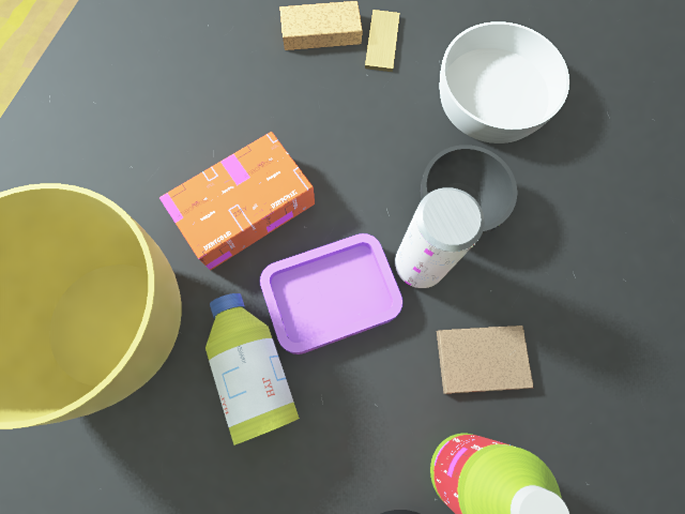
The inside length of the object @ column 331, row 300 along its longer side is 0.11 m.
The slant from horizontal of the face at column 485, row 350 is 0°.
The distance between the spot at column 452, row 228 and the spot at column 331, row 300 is 0.16 m.
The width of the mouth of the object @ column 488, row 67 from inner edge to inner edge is 0.13 m.
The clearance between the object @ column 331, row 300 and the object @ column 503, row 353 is 0.04 m.
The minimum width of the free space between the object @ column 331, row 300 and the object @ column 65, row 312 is 0.07 m.
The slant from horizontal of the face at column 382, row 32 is 0°.
